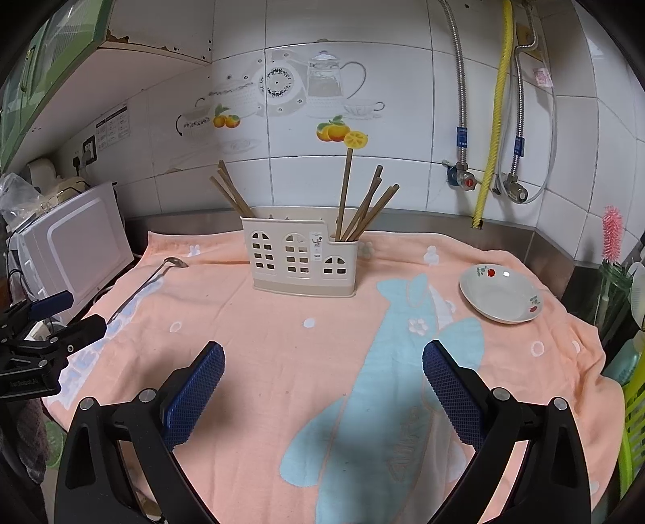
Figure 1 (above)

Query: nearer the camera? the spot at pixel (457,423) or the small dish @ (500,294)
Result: the spot at pixel (457,423)
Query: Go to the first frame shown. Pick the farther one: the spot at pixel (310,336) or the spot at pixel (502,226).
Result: the spot at pixel (502,226)
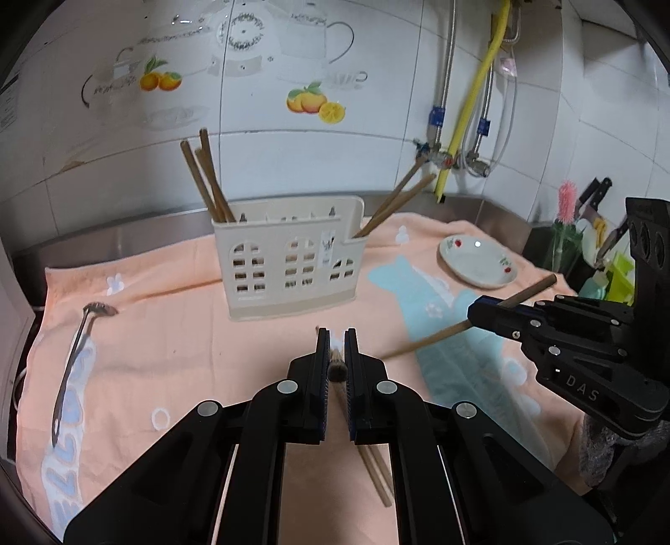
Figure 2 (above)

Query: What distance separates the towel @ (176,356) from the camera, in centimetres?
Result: approximately 25.9cm
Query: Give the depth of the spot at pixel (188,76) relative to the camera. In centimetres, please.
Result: approximately 23.5cm
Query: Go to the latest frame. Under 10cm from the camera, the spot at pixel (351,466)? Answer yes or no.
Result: no
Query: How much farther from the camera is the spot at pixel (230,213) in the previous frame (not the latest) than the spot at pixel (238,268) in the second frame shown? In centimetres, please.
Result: 23.2cm
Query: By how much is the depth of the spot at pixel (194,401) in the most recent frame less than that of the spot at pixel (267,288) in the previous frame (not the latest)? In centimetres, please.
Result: 23.7cm
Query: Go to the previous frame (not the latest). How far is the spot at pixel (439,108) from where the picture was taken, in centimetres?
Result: approximately 36.6cm
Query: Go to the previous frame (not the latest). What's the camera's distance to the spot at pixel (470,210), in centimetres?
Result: approximately 47.0cm
